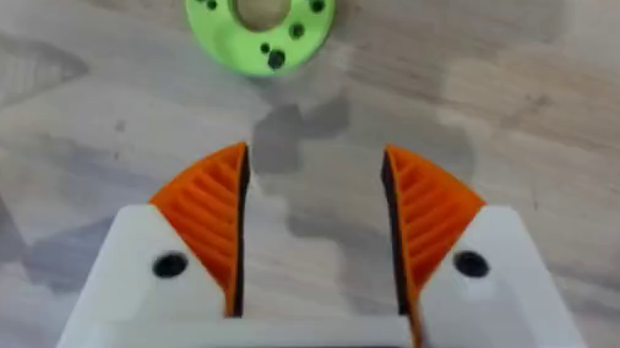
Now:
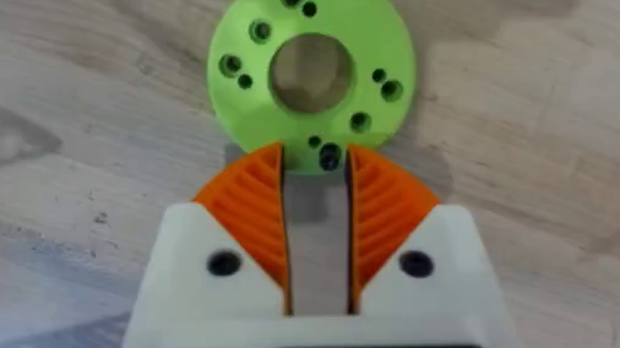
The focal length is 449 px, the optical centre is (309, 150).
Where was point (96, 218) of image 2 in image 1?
[116, 127]
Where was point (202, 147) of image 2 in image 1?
[190, 63]
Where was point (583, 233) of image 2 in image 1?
[494, 112]
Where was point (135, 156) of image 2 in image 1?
[142, 73]
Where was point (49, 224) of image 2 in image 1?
[83, 133]
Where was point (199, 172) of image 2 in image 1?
[189, 82]
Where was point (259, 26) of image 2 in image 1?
out of view
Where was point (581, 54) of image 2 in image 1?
out of view
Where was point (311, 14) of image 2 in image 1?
out of view
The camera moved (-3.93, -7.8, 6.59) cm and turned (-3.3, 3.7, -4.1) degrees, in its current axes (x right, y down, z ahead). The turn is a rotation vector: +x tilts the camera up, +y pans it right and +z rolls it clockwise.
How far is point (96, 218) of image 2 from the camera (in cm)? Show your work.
Same point in image 1: (116, 127)
Lens distortion: small
Without the rotation = (116, 127) rotated by (3.3, -3.7, 4.1) degrees = (83, 85)
Shift in y = 85 - 218 = -133 px
Pixels from centre = 85 - 150 = -65 px
Depth = (focal length × move down - pixels from centre × move ahead) / shift = (449 × (-7.8) - (-65) × 6.59) / (-133) = (-3502.2 - (-428.35)) / (-133) = -3073.85 / (-133) = 23.1 cm
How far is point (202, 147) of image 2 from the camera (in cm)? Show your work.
Same point in image 1: (190, 63)
Lens distortion: small
Without the rotation = (190, 63) rotated by (3.3, -3.7, 4.1) degrees = (164, 24)
Shift in y = 24 - 147 = -123 px
Pixels from centre = 24 - 150 = -126 px
Depth = (focal length × move down - pixels from centre × move ahead) / shift = (449 × (-7.8) - (-126) × 6.59) / (-123) = (-3502.2 - (-830.34)) / (-123) = -2671.86 / (-123) = 21.7 cm
